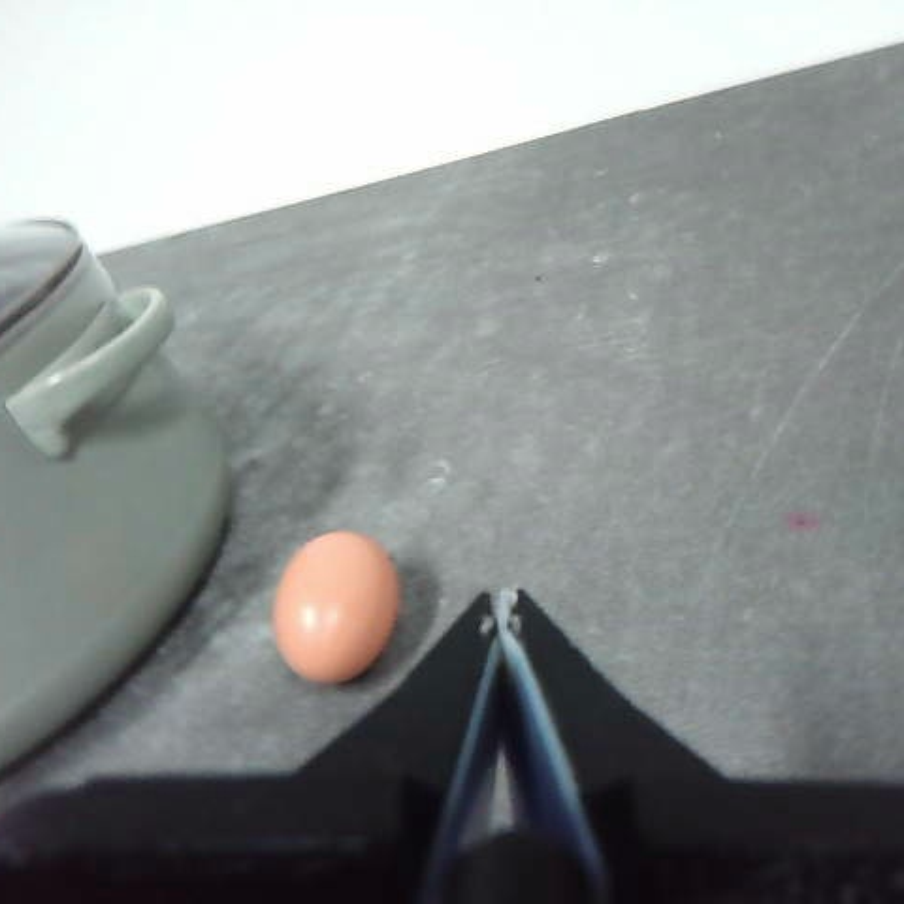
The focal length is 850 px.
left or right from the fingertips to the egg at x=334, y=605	Left.
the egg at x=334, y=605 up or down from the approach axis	Down.
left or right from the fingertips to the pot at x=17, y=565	Left.
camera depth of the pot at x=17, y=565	27.9 cm.
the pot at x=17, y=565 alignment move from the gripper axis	15.8 cm to the left, then 6.4 cm down.
